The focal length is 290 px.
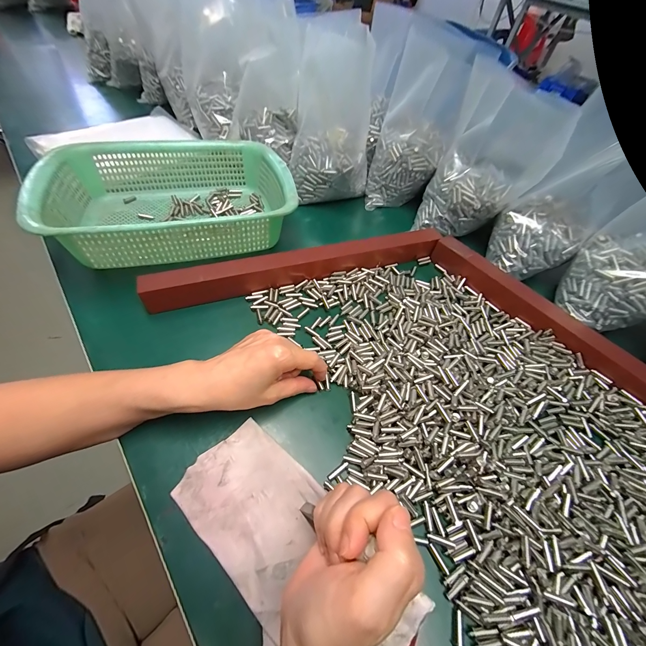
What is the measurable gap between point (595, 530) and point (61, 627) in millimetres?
489

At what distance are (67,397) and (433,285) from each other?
0.42 metres

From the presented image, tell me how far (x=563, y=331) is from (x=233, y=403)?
37.7cm

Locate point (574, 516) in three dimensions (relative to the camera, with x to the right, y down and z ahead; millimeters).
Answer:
(205, 158, 240)

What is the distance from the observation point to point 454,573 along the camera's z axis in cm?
22.2

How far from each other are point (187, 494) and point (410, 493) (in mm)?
185

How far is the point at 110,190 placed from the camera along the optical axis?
44.7 centimetres

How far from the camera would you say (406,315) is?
37.1cm

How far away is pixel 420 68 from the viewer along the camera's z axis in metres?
0.40

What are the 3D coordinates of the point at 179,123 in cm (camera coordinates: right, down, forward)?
(-30.3, -41.9, 61.9)

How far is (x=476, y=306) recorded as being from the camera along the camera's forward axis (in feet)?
1.26

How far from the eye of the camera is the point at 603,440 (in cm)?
29.5

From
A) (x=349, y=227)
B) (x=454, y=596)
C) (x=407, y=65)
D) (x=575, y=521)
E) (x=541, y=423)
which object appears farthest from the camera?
(x=349, y=227)

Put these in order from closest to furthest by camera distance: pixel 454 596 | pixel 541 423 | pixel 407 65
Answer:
pixel 454 596, pixel 541 423, pixel 407 65

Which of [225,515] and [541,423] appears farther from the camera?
[541,423]

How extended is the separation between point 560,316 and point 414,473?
283 millimetres

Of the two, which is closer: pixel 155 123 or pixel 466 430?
pixel 466 430

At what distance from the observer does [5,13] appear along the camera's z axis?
1008mm

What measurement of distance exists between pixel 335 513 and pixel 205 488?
4.94 inches

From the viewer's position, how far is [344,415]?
294 millimetres

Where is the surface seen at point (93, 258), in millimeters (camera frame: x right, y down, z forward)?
(-261, -73, 333)

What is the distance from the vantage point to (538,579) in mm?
218

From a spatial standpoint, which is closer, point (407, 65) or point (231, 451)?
point (231, 451)
